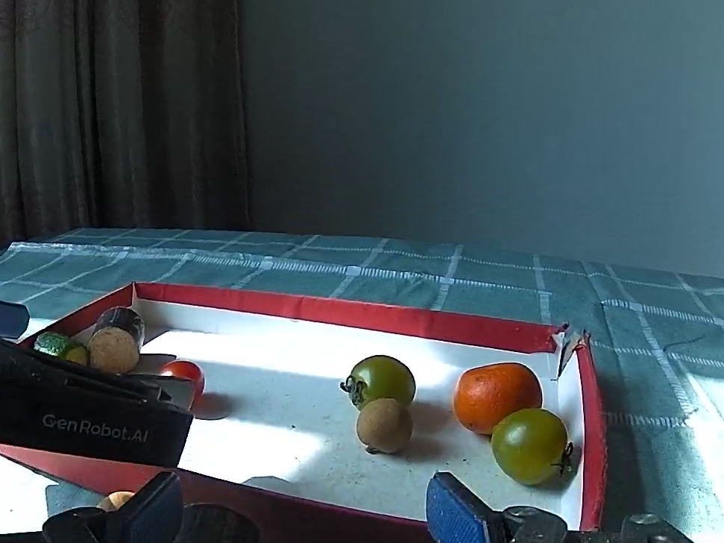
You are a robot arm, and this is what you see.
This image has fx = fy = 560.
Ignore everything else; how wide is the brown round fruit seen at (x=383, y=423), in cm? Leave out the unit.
2.7
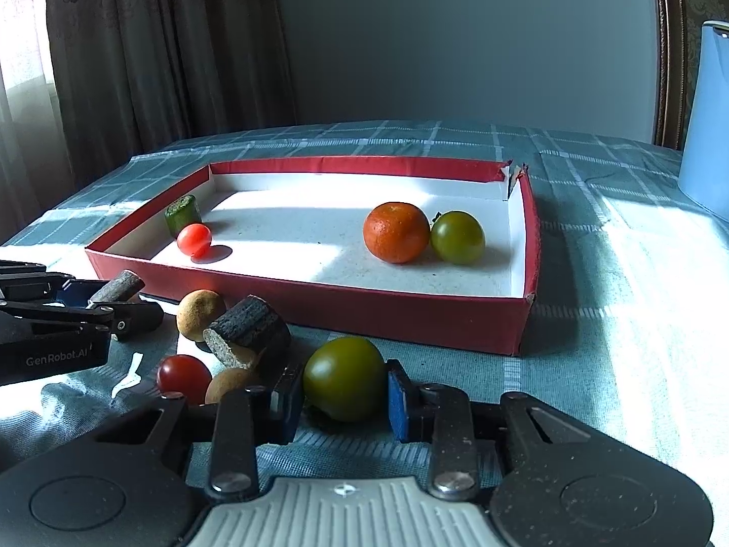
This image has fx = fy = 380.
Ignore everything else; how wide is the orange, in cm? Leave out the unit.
4.4
